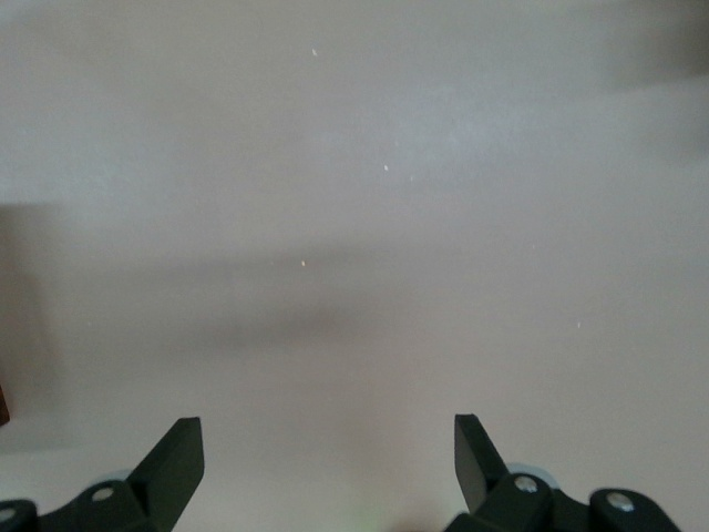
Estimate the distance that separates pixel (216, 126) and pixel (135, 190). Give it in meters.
about 0.147 meters
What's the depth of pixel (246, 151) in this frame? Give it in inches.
about 22.6 inches
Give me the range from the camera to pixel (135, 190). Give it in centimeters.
about 59.4 centimeters
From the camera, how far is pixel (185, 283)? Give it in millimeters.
about 616 millimeters
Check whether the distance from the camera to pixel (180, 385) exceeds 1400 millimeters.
no
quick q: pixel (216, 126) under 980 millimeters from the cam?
yes
